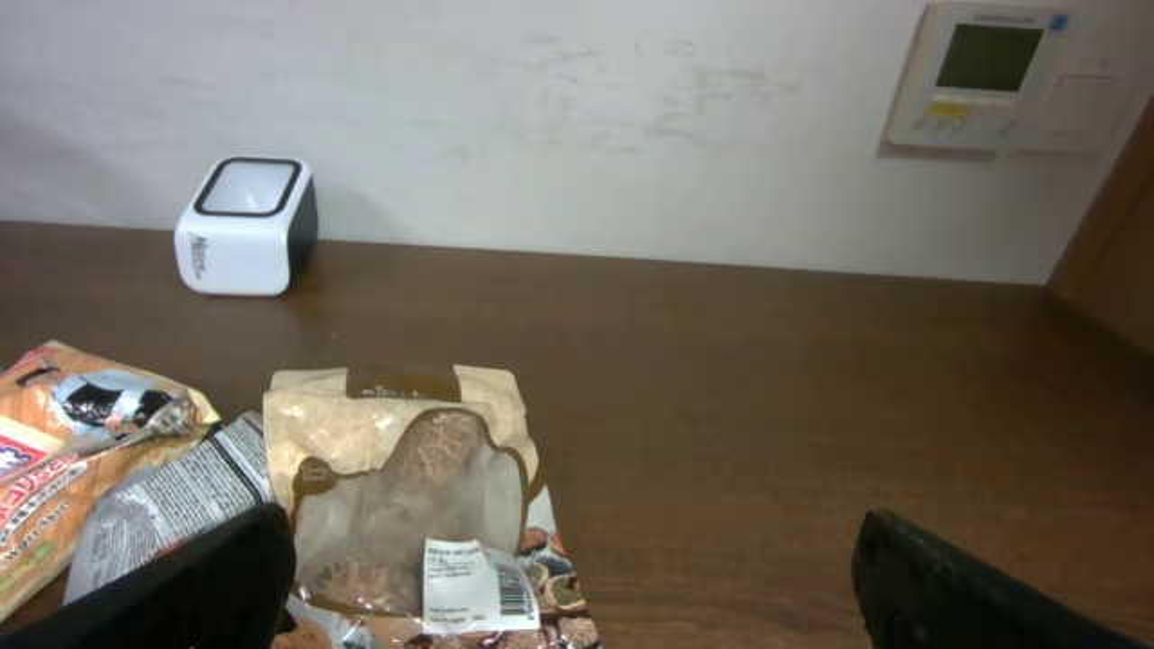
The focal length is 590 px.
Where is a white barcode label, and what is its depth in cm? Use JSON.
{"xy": [478, 594], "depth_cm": 23.7}
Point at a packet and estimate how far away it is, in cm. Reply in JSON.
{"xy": [101, 420], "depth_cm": 28.5}
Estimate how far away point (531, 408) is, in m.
0.394
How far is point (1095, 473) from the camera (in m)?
0.381
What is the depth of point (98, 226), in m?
0.612
